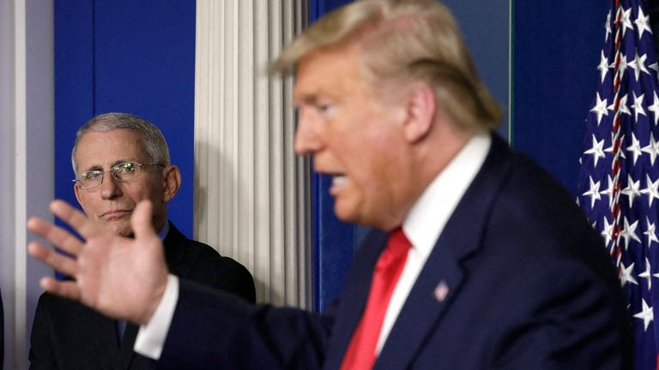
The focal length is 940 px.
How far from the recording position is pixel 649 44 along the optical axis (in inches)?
165

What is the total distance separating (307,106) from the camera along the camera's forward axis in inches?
67.1

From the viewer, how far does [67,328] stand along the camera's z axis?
3.33 metres

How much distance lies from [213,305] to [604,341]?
821mm

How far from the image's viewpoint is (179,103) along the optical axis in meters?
4.41

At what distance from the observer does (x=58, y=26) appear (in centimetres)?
481

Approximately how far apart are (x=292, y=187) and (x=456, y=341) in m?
2.41

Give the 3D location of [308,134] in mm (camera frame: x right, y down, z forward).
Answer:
(-38, -93, 1707)

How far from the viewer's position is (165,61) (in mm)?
4480

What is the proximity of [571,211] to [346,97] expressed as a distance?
1.43 feet

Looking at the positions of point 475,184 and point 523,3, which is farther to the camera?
point 523,3

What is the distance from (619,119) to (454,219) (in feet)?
9.20

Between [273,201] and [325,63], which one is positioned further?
[273,201]

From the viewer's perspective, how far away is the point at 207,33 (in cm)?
395

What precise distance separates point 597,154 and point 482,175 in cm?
278

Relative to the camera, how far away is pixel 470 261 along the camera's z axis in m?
1.57

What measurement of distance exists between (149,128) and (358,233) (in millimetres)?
1251

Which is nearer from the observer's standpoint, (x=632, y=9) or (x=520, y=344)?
(x=520, y=344)

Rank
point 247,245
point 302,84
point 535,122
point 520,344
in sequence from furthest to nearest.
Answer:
point 535,122 → point 247,245 → point 302,84 → point 520,344

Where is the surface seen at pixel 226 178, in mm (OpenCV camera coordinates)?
(-418, -26, 3840)

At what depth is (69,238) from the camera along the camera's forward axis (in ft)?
5.80

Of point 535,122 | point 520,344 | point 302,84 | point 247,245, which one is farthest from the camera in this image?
point 535,122

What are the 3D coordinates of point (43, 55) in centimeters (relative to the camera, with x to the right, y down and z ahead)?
(-144, -65, 474)
